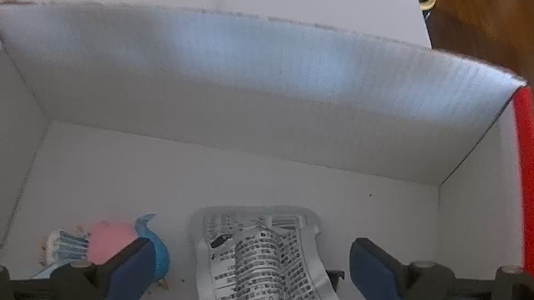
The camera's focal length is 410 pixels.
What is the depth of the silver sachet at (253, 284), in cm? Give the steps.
True size ≈ 5.9 cm
Opposite edges: (197, 291), (328, 275)
Size in pixels = √((328 - 197)² + (291 - 275)²) = 132 px
Depth = focal length × true size / size in pixels = 410 × 5.9 / 132 = 18.3 cm
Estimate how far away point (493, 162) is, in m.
0.160
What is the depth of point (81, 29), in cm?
17.3
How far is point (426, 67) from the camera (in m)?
0.152
